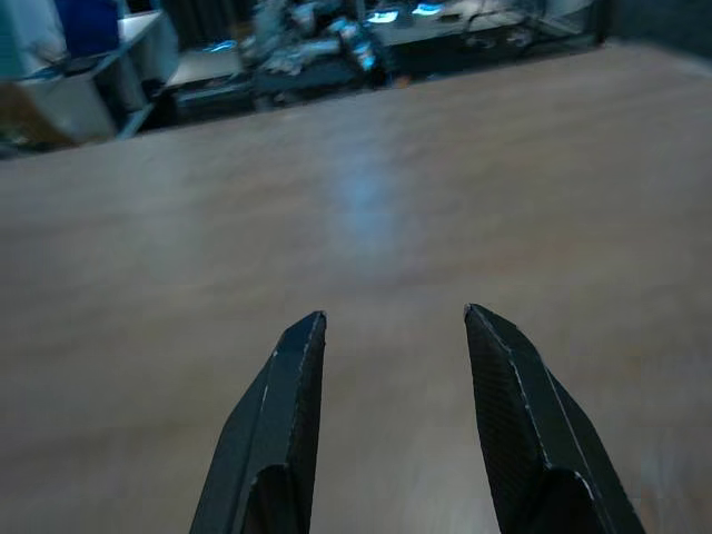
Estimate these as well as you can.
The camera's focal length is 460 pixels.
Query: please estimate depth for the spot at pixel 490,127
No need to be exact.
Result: 46 centimetres
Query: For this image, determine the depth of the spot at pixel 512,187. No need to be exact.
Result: 37 centimetres
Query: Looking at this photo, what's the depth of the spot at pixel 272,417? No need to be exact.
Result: 7 centimetres
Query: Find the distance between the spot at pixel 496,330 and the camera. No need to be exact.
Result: 9 centimetres
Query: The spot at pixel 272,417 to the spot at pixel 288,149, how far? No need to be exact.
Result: 45 centimetres
